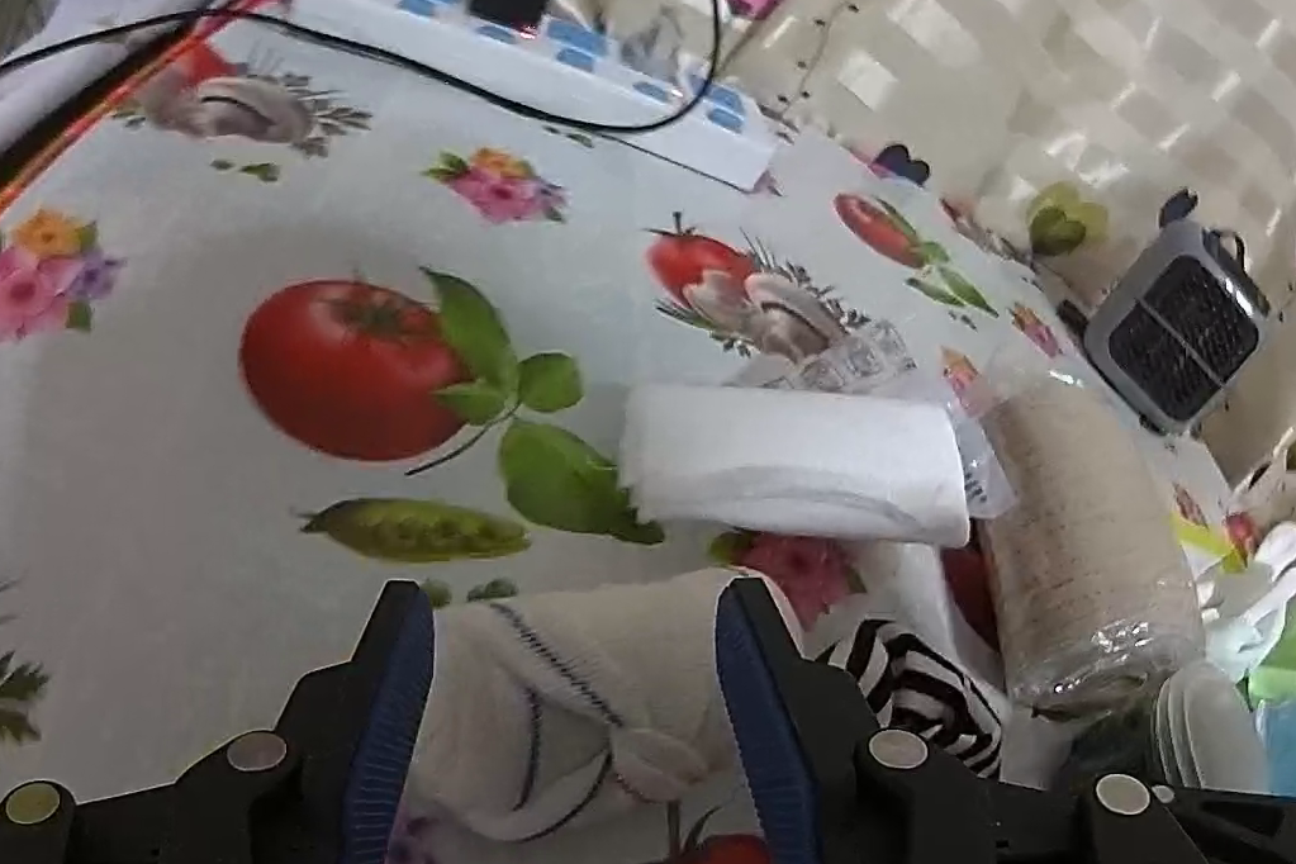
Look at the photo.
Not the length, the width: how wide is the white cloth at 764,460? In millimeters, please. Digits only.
41
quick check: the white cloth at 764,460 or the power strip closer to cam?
white cloth
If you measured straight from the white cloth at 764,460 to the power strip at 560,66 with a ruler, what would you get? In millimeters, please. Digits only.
240
